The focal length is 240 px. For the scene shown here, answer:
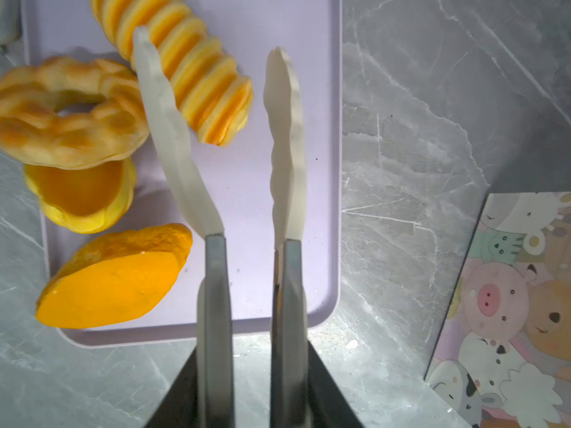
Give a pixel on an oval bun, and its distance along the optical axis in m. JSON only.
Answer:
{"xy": [115, 281], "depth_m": 0.159}

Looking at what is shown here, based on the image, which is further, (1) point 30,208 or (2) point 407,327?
(2) point 407,327

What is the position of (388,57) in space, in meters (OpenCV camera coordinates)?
(0.101, -0.146, 0.256)

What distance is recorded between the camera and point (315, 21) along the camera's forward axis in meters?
0.23

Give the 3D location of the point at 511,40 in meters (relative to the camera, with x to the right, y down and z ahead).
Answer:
(0.232, -0.169, 0.285)

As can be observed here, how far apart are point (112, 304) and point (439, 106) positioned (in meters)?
0.35

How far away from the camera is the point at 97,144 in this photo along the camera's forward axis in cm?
13.8

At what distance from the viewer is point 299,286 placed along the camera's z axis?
77mm

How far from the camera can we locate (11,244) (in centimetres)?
18.5

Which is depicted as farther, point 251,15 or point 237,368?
point 237,368

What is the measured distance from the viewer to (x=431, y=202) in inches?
10.93

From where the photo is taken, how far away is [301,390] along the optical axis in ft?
0.23

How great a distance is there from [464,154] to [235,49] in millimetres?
258

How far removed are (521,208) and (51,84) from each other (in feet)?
1.34

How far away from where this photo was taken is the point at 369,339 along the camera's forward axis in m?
0.27

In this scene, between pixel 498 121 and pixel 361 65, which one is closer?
pixel 361 65

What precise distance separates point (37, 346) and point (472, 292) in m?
0.43

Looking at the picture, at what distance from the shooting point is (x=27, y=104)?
0.441ft

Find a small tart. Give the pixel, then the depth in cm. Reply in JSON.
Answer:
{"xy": [81, 196], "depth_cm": 14.5}

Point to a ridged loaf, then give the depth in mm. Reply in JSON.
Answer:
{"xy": [193, 70], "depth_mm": 173}
